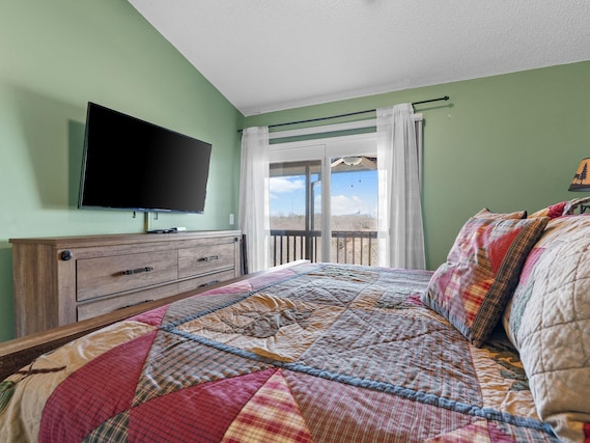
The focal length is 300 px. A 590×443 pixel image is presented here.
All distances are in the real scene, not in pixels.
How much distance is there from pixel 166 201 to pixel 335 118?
6.61 feet

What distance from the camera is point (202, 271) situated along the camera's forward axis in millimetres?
2616

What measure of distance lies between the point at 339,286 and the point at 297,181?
2498 mm

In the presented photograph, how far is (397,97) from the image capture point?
312 centimetres

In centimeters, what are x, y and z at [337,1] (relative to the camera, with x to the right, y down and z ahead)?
(33, -166, 227)

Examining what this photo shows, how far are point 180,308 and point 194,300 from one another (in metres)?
0.12

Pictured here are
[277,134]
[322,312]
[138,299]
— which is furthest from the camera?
[277,134]

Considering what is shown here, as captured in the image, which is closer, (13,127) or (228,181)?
(13,127)

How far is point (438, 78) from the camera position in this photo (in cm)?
291

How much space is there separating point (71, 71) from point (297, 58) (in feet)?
6.04

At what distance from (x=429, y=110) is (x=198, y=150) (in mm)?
2330

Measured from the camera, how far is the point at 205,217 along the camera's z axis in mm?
3429

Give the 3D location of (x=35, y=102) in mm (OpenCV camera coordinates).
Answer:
(-1677, -773, 1999)

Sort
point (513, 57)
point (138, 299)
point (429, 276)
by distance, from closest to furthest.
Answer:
point (429, 276) → point (138, 299) → point (513, 57)

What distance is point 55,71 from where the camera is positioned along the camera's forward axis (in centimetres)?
210

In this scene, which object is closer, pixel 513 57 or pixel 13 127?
pixel 13 127

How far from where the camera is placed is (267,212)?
3.71m

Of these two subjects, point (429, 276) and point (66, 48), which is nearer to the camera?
point (429, 276)

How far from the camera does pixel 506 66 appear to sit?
2666 millimetres

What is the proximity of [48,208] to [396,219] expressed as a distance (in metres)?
2.83

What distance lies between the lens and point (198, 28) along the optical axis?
107 inches

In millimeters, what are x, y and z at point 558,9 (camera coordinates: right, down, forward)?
(1878, -1507, 2094)

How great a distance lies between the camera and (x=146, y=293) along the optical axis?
6.92ft
